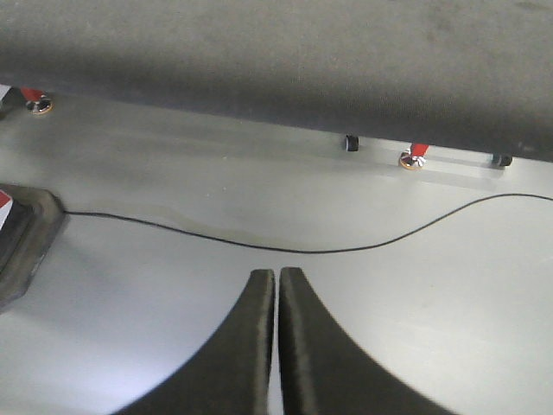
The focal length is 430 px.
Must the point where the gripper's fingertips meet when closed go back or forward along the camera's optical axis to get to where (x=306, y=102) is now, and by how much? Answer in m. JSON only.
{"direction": "forward", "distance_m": 0.340}

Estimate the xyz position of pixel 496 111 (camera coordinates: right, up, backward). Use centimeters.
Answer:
(23.6, 8.7, -45.9)

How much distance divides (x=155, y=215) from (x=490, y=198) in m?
1.049

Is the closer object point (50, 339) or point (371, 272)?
point (50, 339)

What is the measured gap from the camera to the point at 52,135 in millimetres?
1435

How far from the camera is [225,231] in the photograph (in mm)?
1245

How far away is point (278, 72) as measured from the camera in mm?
459

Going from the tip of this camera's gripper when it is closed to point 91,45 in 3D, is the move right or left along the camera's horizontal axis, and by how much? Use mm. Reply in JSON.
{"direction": "left", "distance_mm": 201}

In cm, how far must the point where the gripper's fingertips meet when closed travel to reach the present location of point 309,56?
39.0

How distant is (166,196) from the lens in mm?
1306

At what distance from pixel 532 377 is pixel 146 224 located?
109.2cm

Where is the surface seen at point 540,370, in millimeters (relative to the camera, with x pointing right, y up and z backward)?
(659, -444, -1062)

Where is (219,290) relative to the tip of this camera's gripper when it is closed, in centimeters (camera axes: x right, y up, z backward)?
(-15.2, -23.2, -101.2)

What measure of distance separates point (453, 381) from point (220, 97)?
93.7 centimetres

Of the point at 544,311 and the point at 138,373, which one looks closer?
the point at 138,373

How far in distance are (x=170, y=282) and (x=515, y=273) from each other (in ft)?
3.173

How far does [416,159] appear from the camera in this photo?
56.68 inches

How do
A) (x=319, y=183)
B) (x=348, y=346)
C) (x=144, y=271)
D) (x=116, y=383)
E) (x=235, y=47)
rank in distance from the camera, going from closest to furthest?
(x=348, y=346), (x=235, y=47), (x=116, y=383), (x=144, y=271), (x=319, y=183)

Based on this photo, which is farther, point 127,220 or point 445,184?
point 445,184

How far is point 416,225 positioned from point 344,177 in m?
0.270

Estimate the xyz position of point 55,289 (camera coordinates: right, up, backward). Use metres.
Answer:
(-0.575, -0.253, -1.119)

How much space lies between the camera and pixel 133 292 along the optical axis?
111.9 centimetres

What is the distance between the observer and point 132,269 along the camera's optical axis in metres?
1.158

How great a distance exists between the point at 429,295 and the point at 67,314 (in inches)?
37.27

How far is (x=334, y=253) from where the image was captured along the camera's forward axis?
122.3cm

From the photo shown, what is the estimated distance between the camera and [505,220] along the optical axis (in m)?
1.327

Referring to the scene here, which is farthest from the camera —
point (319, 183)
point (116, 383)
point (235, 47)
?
point (319, 183)
